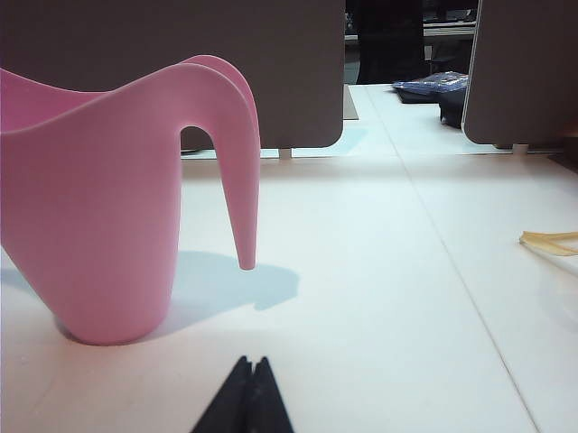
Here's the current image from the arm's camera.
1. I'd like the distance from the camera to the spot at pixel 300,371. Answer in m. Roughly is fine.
About 0.31 metres.
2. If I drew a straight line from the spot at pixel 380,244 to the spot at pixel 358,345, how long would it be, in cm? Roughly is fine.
roughly 16 centimetres
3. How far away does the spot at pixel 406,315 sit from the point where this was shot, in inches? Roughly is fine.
About 14 inches from the camera.
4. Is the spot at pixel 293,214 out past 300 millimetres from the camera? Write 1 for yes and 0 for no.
1
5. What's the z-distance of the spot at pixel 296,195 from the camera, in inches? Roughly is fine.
The depth is 24 inches.
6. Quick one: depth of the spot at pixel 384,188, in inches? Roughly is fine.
About 24 inches from the camera.
